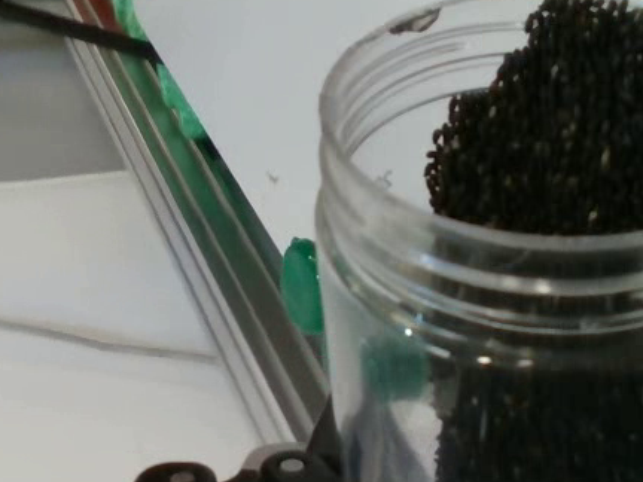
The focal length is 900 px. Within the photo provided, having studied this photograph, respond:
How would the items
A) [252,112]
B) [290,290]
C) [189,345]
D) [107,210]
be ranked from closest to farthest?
1. [290,290]
2. [252,112]
3. [189,345]
4. [107,210]

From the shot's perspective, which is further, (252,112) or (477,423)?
(252,112)

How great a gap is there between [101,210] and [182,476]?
79.6 centimetres

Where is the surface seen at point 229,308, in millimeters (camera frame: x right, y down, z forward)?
(-75, 55, 732)

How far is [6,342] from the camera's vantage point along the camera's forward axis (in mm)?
757

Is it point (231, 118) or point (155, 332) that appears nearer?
point (231, 118)

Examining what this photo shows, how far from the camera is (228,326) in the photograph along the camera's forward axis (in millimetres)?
738

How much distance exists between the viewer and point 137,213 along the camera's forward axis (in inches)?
35.77

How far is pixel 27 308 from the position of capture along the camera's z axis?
2.587 feet

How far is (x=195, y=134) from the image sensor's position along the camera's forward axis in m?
0.879

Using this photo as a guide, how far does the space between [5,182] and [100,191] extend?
3.63 inches

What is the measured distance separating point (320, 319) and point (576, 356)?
212mm

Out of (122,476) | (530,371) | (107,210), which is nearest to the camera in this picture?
(530,371)

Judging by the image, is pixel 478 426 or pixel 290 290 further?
pixel 290 290

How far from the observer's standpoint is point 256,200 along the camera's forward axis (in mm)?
625

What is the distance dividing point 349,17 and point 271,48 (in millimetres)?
100

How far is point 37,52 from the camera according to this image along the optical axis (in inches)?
42.83

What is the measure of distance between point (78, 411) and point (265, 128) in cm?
29.4

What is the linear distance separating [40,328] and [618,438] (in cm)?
70.7

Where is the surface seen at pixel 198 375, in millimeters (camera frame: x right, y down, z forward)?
(-106, 117, 773)

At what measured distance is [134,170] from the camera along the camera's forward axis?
0.920 metres

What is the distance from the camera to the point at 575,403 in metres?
0.128

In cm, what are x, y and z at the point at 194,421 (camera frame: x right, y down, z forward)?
(-10.5, 14.9, 73.7)
